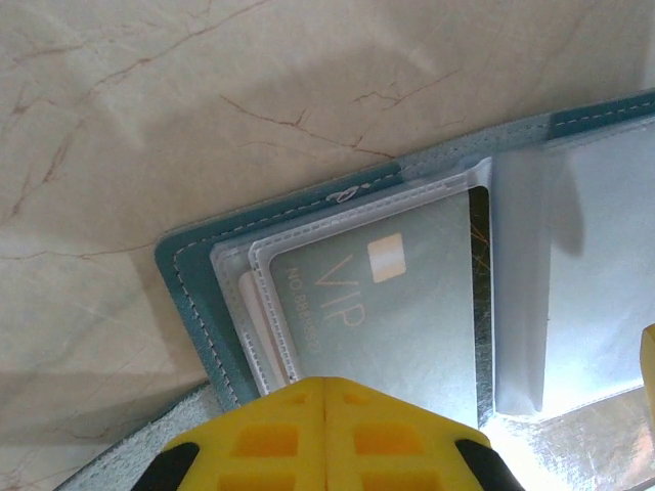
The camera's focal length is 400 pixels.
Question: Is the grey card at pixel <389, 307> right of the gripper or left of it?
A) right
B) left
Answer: A)

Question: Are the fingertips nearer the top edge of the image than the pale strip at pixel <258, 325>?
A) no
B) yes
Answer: A)

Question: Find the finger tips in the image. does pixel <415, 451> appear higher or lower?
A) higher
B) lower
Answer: B)

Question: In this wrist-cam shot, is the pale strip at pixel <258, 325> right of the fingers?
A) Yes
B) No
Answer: B)

